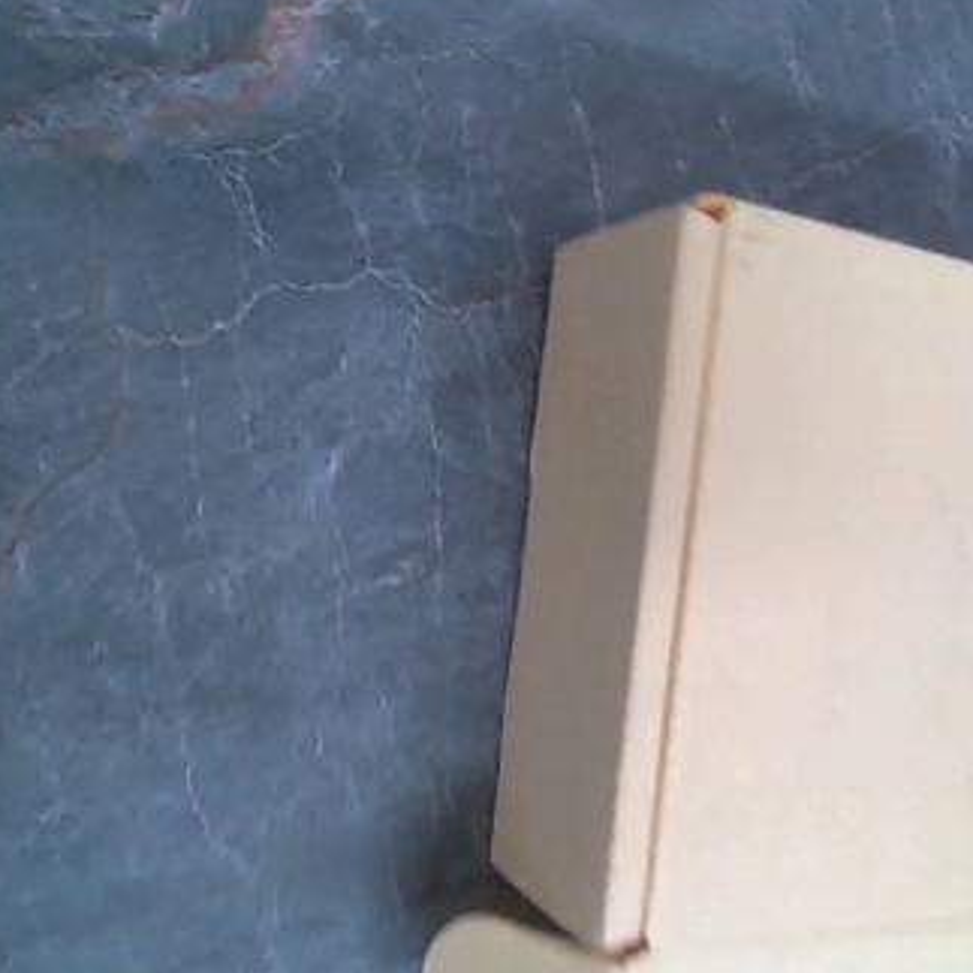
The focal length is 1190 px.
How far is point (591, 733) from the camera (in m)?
0.168
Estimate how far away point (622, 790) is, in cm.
16.0
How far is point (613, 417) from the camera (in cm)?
17.0
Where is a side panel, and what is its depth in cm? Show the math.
Position in the image: (606, 594)
Endpoints: (558, 923), (642, 217)
Apparent span = √((642 − 558)² + (923 − 217)²) = 711 px
Physical span ≈ 10.2 cm
Distance from the camera = focal length × physical span ÷ apparent span = 1190 × 10.2 ÷ 711 = 17.1 cm
